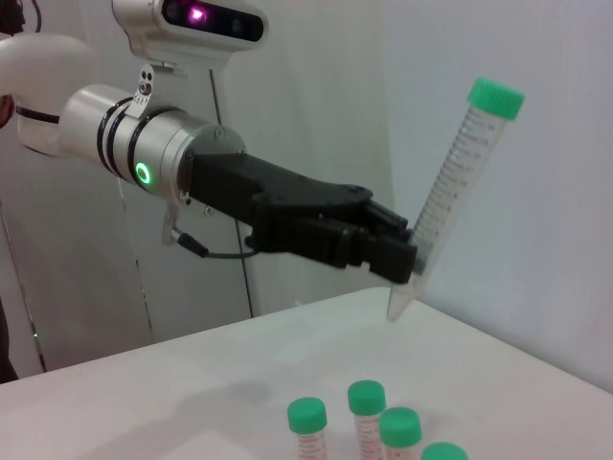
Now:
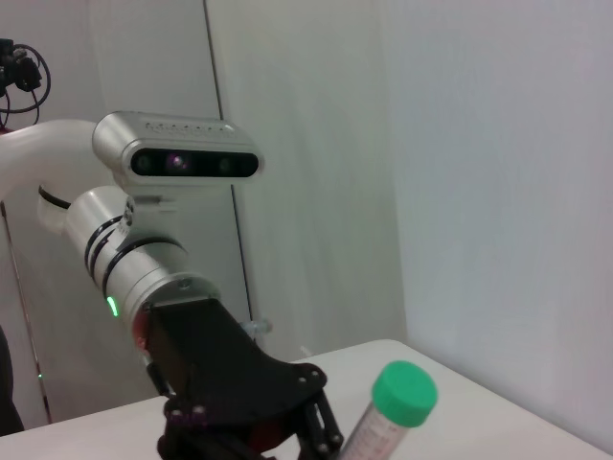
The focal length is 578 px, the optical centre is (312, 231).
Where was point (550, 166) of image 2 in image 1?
[547, 99]
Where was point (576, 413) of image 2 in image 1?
[570, 350]
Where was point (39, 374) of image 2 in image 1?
[34, 333]
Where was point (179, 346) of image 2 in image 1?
moved
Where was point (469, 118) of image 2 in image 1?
[464, 54]
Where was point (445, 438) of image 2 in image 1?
[440, 377]
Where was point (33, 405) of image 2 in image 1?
[29, 363]
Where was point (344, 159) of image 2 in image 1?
[335, 109]
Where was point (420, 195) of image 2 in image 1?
[413, 138]
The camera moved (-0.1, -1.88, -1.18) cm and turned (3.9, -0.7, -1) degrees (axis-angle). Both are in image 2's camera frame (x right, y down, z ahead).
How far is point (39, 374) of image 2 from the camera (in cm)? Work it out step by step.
Match in image 1: (34, 333)
Lens distortion: small
Corrected for the turn = (34, 333) rotated by (-3.9, 0.7, 1) degrees = (37, 369)
Parallax in y = 369 - 374 = -5 px, too small to triangulate
Depth by eye ~ 180.5 cm
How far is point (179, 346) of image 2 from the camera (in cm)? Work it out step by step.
Match in image 1: it moved, so can't triangulate
Depth by eye ~ 26.4 cm
